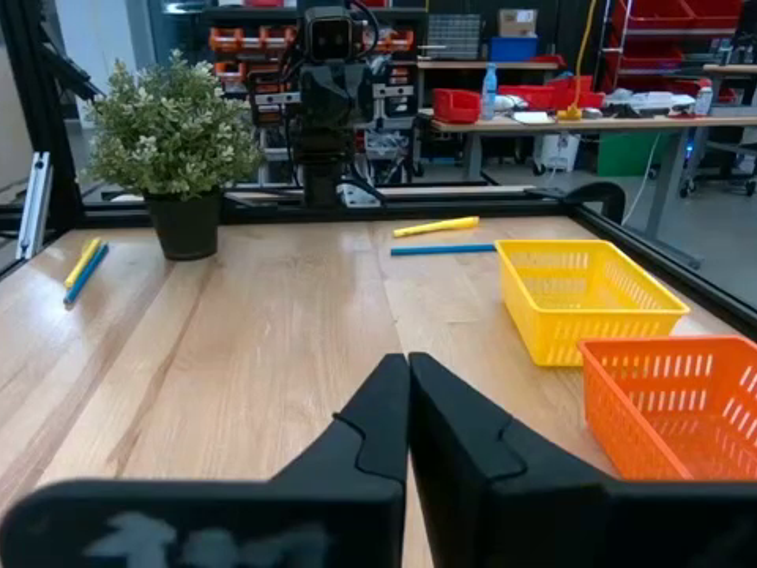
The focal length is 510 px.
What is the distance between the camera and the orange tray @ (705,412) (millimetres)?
Approx. 335 millimetres

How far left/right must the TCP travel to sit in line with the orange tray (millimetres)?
Right: 222 millimetres

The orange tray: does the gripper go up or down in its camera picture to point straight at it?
Down

